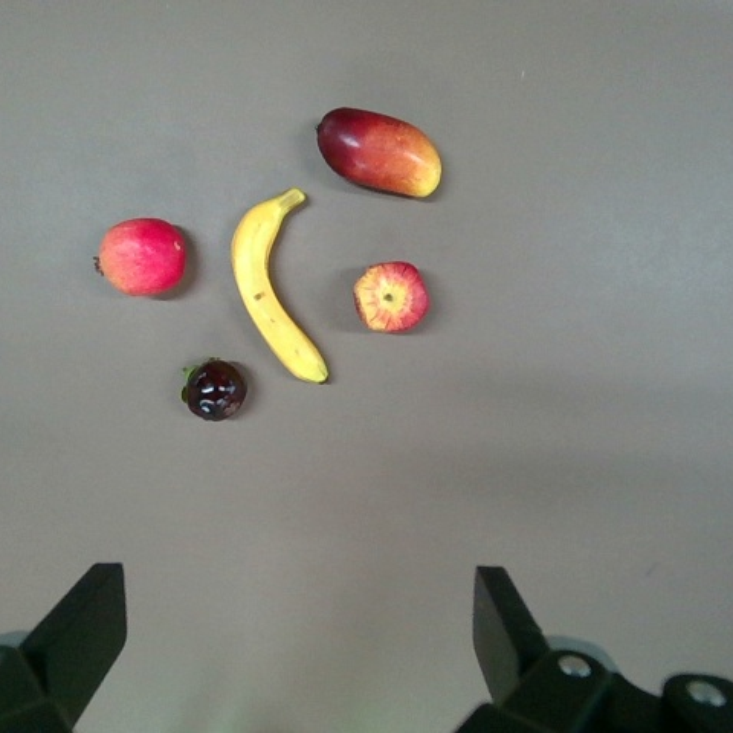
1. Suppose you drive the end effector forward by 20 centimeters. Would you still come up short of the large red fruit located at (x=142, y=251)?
Yes
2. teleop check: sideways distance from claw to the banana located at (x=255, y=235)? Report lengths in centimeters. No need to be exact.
The TCP must translate sideways to align with the banana located at (x=255, y=235), by 7 centimeters left.
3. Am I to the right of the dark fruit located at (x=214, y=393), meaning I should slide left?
Yes
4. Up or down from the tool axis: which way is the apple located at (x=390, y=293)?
To aim directly at the apple located at (x=390, y=293), the end effector must shift, in its own frame, up.
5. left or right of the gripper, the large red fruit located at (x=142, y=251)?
For alignment with the large red fruit located at (x=142, y=251), the direction of travel is left.
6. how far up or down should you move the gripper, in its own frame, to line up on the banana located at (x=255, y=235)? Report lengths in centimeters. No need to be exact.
The up/down move of the end effector in its own frame that lines it up with the banana located at (x=255, y=235) is 16 centimeters up.
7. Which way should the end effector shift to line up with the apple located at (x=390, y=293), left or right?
Horizontally, the apple located at (x=390, y=293) is offset from the gripper to the right.
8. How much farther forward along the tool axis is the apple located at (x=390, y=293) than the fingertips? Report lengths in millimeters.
The apple located at (x=390, y=293) lies ahead of the gripper tips, along the gripper axis, by 385 millimeters.
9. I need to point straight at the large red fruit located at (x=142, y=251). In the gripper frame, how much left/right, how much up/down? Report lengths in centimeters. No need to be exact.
To center the large red fruit located at (x=142, y=251) on the tool axis, the gripper moves 17 centimeters left and 14 centimeters up.
